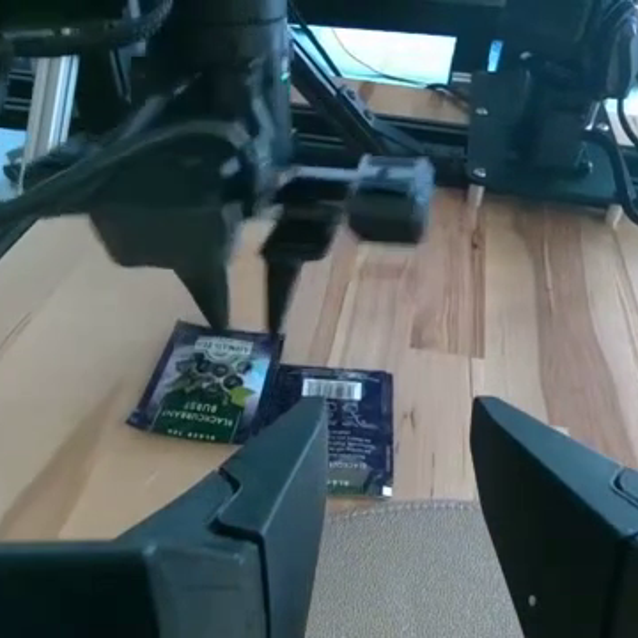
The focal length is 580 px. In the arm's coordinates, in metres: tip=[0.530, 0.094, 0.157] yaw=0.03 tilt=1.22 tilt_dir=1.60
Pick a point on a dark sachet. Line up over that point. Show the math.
Dark sachet: pixel (199, 404)
Going straight down, the gripper lands: below the picture
Offset right in the picture ≈ -0.087 m
Offset up in the picture ≈ 0.124 m
Picture right, in the arm's axes = (cos(yaw), sin(yaw)) = (cos(0.03), sin(0.03)) = (1.000, 0.030)
Picture up, in the arm's axes = (-sin(yaw), cos(yaw)) = (-0.030, 1.000)
Move = offset right × picture right + offset up × picture up = -0.087 × (1.000, 0.030) + 0.124 × (-0.030, 1.000) = (-0.091, 0.121) m
Goal = tip + move = (0.530, 0.094) + (-0.091, 0.121) = (0.439, 0.215) m
Distance to move = √((-0.091)² + 0.121²) = 0.151 m
Already lined up (within 0.02 m)? 0.151 ≥ 0.02, so no
